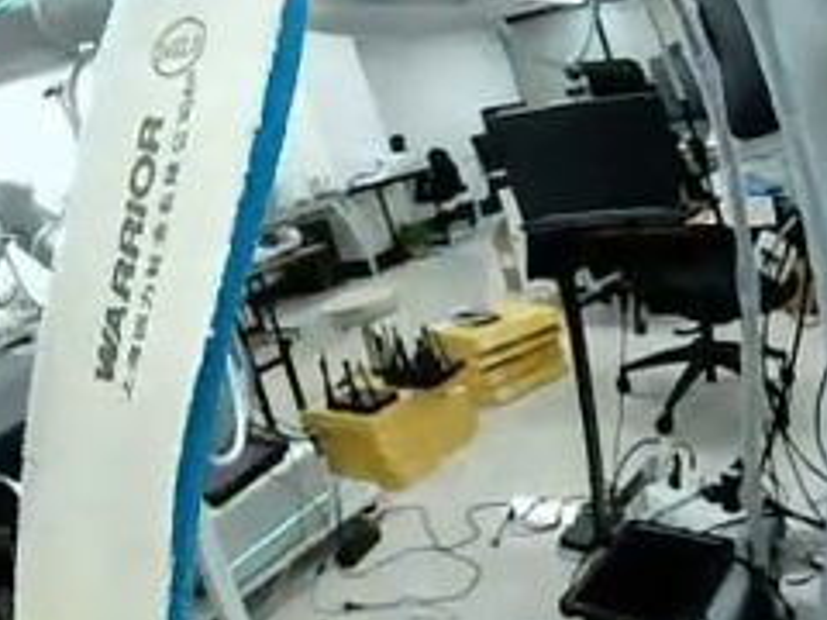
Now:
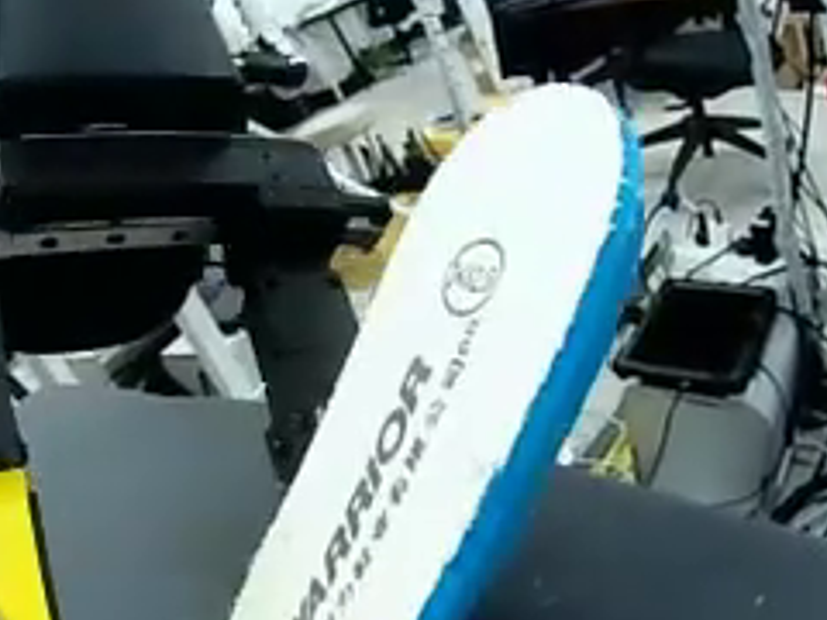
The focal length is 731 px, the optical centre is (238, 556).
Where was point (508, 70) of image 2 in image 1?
[531, 273]
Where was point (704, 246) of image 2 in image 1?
[675, 488]
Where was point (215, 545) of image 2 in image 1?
out of view
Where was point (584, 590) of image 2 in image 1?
out of view
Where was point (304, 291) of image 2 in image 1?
out of view
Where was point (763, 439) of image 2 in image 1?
out of view
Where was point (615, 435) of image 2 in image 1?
out of view
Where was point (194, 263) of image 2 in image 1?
out of view
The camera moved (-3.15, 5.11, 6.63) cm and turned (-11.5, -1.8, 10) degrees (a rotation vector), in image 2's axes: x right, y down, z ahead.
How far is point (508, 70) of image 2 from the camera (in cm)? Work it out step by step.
Same point in image 1: (531, 273)
Lens distortion: too large to triangulate
Depth by eye ≈ 262.2 cm
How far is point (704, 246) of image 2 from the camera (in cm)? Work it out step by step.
Same point in image 1: (675, 488)
Lens distortion: too large to triangulate
Depth by eye ≈ 93.9 cm
